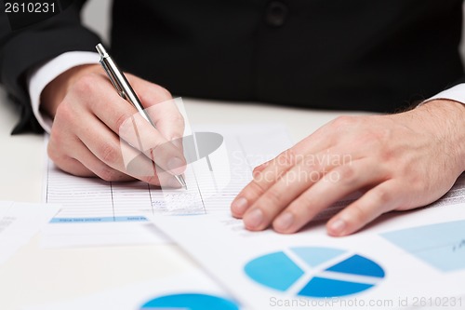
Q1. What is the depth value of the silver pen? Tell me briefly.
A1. About 29.6 inches from the camera.

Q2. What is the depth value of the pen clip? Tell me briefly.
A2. About 29.9 inches from the camera.

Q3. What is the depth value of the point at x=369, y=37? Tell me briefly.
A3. About 37.2 inches from the camera.

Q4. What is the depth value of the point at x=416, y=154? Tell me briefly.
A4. About 28.0 inches from the camera.

